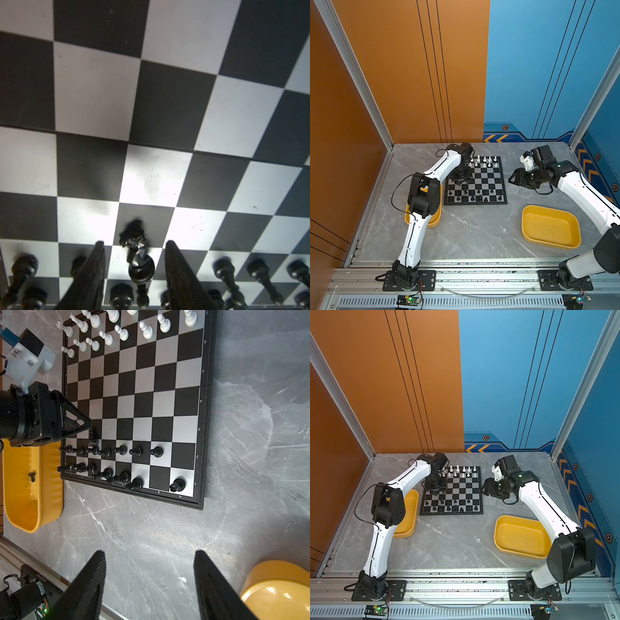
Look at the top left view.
(1) Does the hand's line of travel pass the black knight at [137, 257] at a distance of 0.9 centimetres or less?
Solution: Nope
